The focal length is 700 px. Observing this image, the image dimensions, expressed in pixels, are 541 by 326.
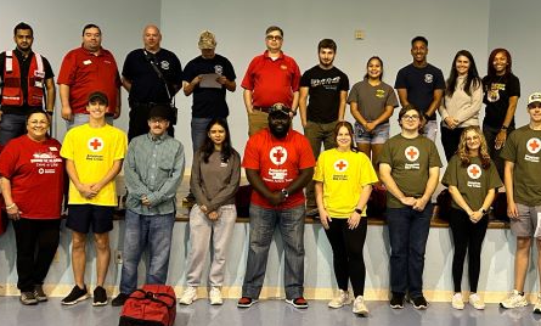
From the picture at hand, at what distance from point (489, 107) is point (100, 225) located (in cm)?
340

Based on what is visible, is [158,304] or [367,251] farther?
[367,251]

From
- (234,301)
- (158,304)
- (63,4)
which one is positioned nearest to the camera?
(158,304)

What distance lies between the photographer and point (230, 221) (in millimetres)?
5494

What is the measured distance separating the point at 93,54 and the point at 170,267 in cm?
192

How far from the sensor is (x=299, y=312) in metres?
5.33

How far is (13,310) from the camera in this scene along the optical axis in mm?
5307

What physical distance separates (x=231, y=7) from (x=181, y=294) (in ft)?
17.5

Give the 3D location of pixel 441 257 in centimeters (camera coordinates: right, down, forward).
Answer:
(139, 77, 565)

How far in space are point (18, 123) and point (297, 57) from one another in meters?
4.69

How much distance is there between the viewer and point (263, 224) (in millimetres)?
5421

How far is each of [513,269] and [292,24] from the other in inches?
213

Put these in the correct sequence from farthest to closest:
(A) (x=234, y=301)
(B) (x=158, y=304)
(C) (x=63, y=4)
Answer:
(C) (x=63, y=4)
(A) (x=234, y=301)
(B) (x=158, y=304)

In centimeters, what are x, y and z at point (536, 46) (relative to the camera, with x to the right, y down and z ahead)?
(358, -156, 922)

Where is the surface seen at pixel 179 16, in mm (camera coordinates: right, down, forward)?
(-1265, -2046, 9963)

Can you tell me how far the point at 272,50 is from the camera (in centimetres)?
613

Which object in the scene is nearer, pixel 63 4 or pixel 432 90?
pixel 432 90

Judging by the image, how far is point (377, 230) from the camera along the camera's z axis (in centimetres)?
568

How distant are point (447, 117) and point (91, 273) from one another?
3.25 meters

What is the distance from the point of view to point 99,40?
6108mm

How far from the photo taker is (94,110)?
208 inches

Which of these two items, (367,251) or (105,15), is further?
(105,15)

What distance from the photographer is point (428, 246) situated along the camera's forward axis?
5.64 metres
